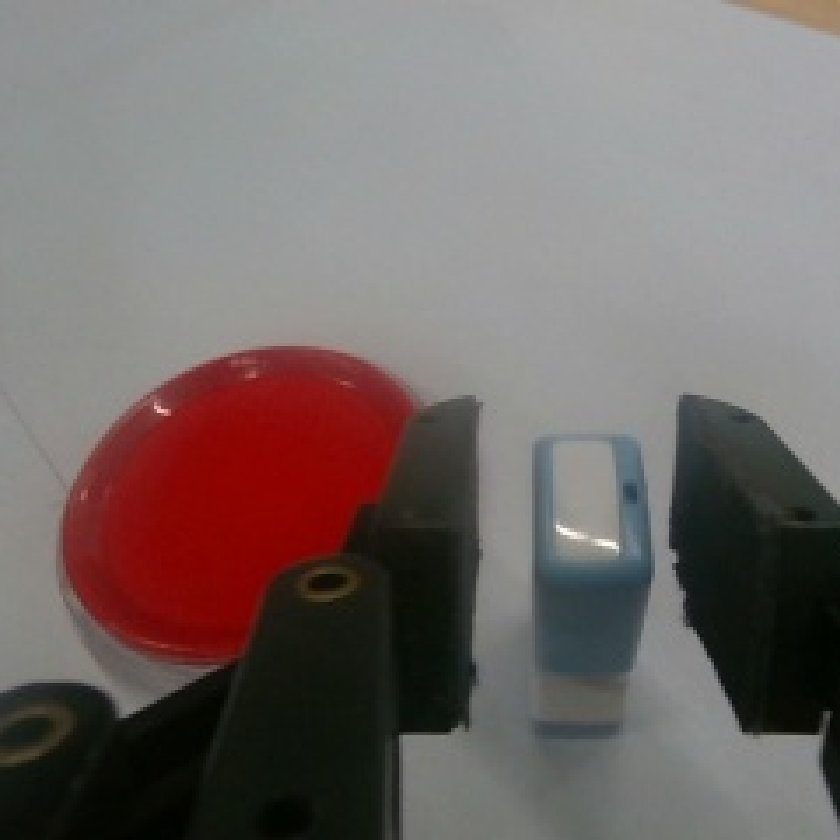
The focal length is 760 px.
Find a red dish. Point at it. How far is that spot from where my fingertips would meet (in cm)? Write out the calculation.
Where the fingertips would meet: pixel (569, 463), depth ≈ 11.2 cm
Red dish: pixel (229, 474), depth ≈ 16.2 cm
Ahead = object depth − fingertip depth = 16.2 − 11.2 = 5.0 cm
Right of the fingertips ≈ -6.8 cm
Down from the fingertips ≈ 0.5 cm
Straight-line distance = √(ahead² + right² + down²) = √(5.0² + (-6.8)² + 0.5²) = 8.5 cm
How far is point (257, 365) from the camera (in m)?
0.178
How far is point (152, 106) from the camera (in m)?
0.289
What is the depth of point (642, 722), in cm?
13.7
